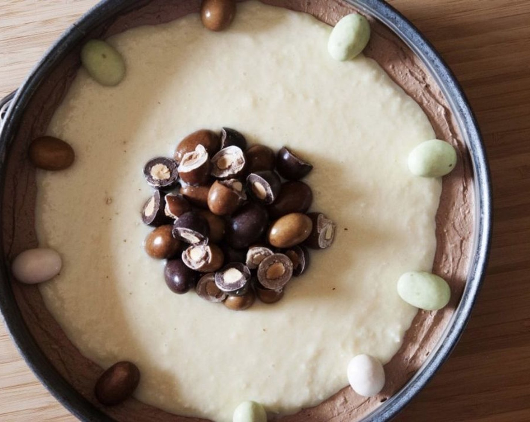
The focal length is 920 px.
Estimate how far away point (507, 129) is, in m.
0.484
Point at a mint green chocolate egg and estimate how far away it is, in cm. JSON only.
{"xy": [424, 290], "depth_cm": 45.4}
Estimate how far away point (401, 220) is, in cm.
46.7
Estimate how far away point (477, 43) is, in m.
0.483
